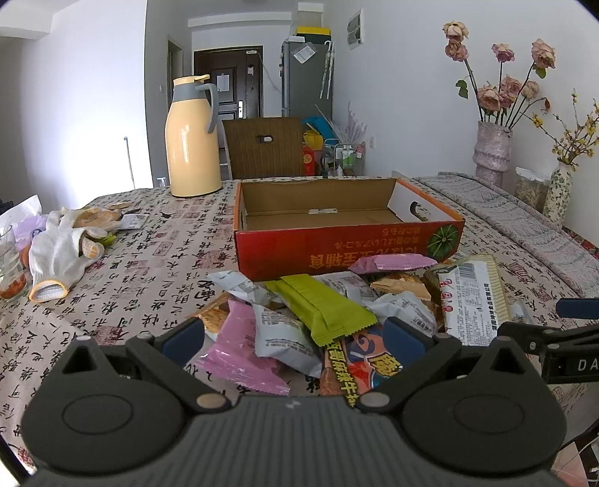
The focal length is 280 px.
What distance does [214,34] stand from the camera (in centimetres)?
355.5

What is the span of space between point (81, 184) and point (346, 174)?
2.86 metres

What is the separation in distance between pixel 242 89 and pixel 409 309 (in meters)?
5.02

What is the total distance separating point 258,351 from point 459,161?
4.065 feet

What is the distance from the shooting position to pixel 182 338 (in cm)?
11.1

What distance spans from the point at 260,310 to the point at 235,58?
200.13 inches

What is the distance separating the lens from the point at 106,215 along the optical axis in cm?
48.3

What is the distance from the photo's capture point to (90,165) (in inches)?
92.93

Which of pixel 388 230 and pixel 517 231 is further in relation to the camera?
pixel 517 231

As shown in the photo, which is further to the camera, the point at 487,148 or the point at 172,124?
the point at 487,148

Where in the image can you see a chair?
(262, 148)

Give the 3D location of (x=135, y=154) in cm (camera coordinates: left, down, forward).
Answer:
(164.2, -99.3, 244.4)

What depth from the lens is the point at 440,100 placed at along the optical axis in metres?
1.09

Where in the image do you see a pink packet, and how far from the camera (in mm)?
(239,348), 209 mm

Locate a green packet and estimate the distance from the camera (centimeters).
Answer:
(322, 302), 24.0 centimeters

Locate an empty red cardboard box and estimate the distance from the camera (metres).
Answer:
[348, 249], 0.345 metres

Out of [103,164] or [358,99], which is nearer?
[358,99]

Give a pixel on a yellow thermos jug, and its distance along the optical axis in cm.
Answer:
(192, 139), 61.0 cm

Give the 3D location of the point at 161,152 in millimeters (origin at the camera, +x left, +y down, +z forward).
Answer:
(1550, -1145, 2867)

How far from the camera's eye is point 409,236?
35.1cm

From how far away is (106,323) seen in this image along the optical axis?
26.7 centimetres

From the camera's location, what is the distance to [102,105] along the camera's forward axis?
6.881ft
